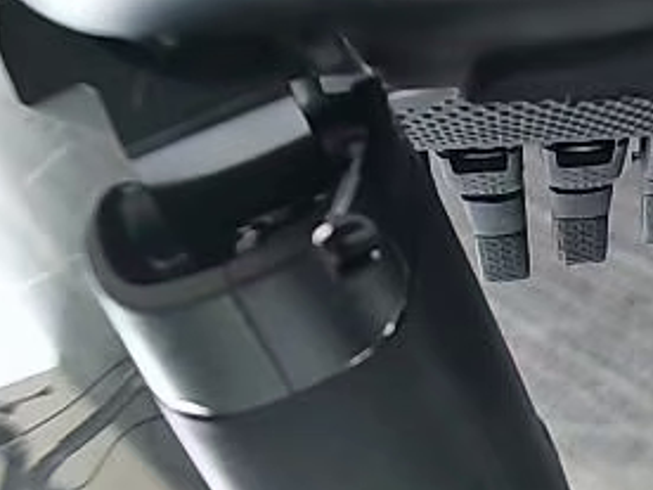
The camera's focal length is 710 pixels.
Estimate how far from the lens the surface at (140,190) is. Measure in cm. 6.9 centimeters
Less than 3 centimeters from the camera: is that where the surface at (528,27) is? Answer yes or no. no
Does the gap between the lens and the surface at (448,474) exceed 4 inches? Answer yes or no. no
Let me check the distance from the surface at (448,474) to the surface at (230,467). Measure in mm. 19 millimeters
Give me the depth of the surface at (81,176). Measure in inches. 62.4 inches
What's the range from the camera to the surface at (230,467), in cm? 6.4 centimeters
